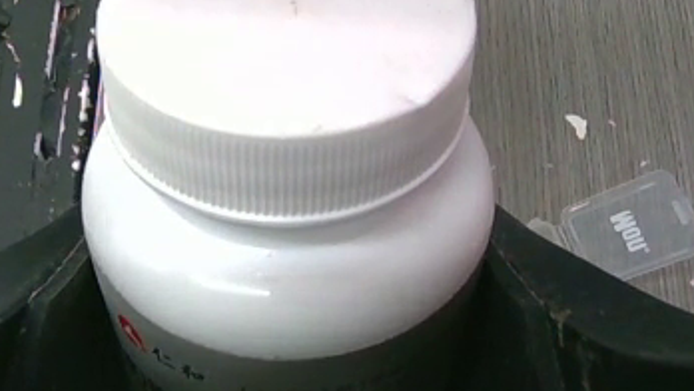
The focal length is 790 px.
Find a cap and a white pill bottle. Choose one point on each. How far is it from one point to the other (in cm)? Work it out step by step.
Cap: at (284, 52), depth ~ 7.7 cm
White pill bottle: at (288, 194), depth ~ 7.5 cm
Offset across the image ~ 1.4 cm
Depth offset = 7.7 - 7.5 = 0.2 cm
Total distance = sqrt(offset across the image**2 + depth offset**2) = sqrt(1.4**2 + 0.2**2) = 1.4 cm
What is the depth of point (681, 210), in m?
0.243
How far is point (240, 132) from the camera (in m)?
0.071
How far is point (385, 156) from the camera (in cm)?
7.5
